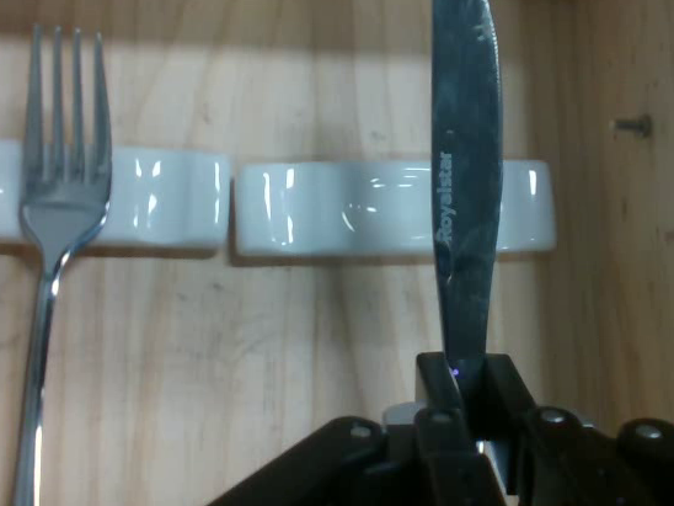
As seen in the photo, which lies farther from the camera: the knife near 464,175 or the fork near 55,212?
a: the knife b: the fork
Answer: b
Give an estimate of the distance between the point at 369,395 and the knife near 464,175.
a: 23 cm b: 5 cm c: 11 cm
Answer: c
The point at 319,302 — depth?
a: 26 cm b: 46 cm
Answer: a
What's the camera depth reading for the point at 218,160?
a: 237 cm b: 25 cm c: 113 cm d: 53 cm
Answer: b
How far back from the lens is the point at 153,165?
a: 25 cm b: 114 cm c: 53 cm d: 12 cm
Answer: a
Which one is closer to the lens, the point at 485,497 or the point at 428,289, in this image?
a: the point at 428,289 b: the point at 485,497
Answer: b
is the camera less than 18 cm away from the point at 100,427
a: No b: Yes
Answer: a
Along the viewing direction, how far away is the point at 369,395?
a: 13 cm b: 18 cm c: 26 cm d: 9 cm
Answer: c
